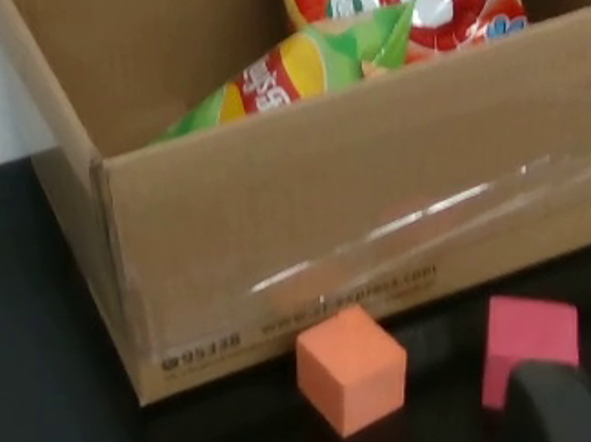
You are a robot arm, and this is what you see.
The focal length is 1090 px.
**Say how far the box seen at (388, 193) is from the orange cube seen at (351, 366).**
approx 8.0 centimeters

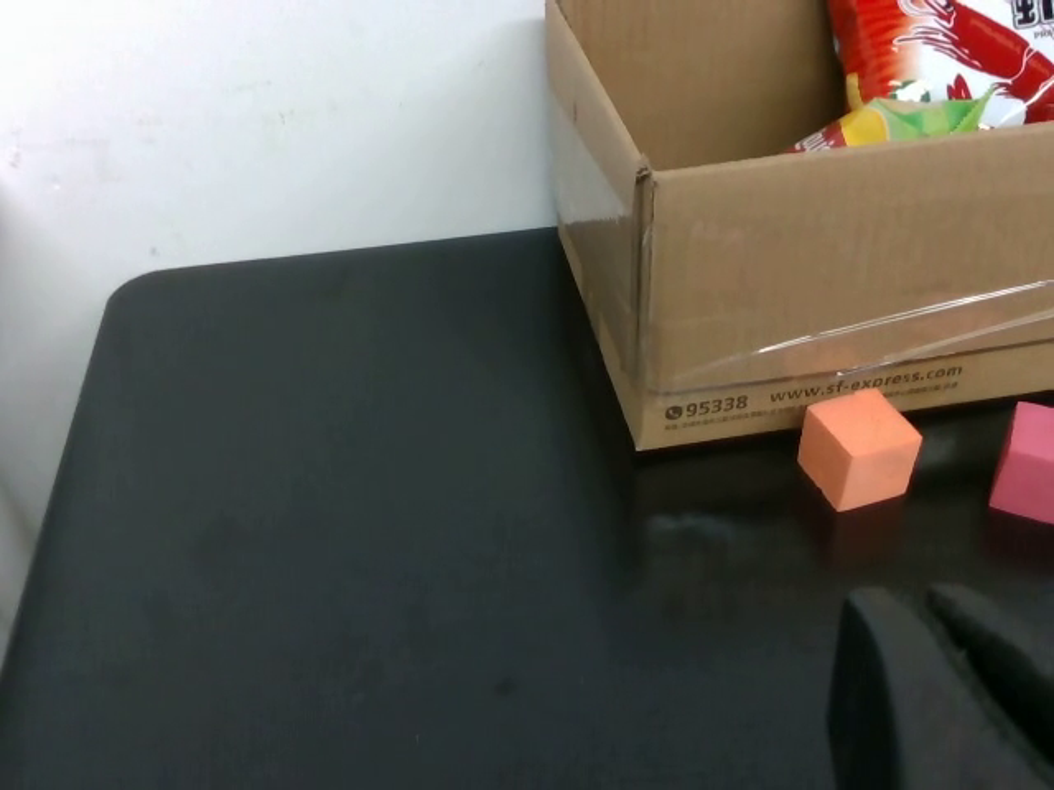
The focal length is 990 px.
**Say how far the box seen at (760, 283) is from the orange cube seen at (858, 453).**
approx 8.6 centimeters

